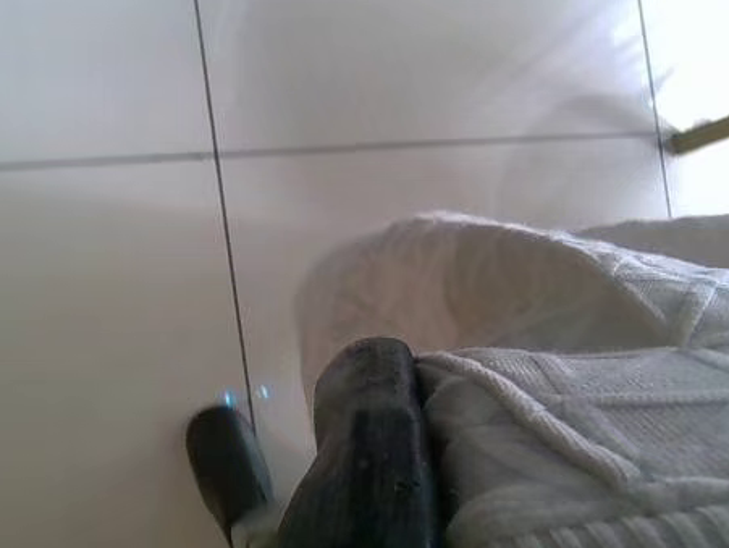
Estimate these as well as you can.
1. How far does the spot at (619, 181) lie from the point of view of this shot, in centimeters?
About 82.5cm
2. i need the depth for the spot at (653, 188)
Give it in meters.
About 0.835m
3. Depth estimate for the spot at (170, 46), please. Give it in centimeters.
About 64.8cm
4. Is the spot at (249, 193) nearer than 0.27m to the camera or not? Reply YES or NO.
NO
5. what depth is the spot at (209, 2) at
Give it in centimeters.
About 66.7cm
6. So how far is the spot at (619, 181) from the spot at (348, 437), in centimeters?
About 83.6cm
